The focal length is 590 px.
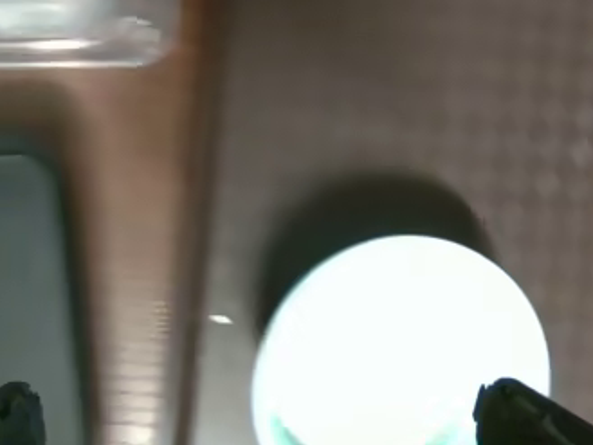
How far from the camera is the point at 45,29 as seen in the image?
238mm

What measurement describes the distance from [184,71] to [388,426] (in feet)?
0.610

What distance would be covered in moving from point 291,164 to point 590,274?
0.164 meters

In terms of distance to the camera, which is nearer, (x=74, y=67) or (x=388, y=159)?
(x=74, y=67)

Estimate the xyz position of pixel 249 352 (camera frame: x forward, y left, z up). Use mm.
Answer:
(271, 22, -60)

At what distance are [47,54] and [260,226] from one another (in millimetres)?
119

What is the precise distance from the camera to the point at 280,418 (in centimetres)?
24.8

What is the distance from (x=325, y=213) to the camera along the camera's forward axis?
10.80 inches

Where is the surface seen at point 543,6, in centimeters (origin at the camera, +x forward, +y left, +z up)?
(29.1, -12.1, 10.6)

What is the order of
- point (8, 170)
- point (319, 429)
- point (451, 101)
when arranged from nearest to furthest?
point (8, 170) → point (319, 429) → point (451, 101)

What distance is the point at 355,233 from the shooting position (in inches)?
10.96

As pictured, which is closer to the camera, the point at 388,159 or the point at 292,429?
the point at 292,429

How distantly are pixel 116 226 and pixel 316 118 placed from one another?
0.103m

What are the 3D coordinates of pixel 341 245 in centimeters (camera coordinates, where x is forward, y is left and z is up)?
(27.7, -2.1, -1.1)

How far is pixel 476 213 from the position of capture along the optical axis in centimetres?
29.1

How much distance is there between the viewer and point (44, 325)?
0.250 m

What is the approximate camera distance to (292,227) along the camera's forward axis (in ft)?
0.891

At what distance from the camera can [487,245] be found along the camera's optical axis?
293mm

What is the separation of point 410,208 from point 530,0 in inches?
4.66

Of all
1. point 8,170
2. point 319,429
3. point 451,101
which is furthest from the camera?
point 451,101

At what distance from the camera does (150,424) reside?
265 mm

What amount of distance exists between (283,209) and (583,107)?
0.160 m

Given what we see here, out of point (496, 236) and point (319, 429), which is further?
point (496, 236)
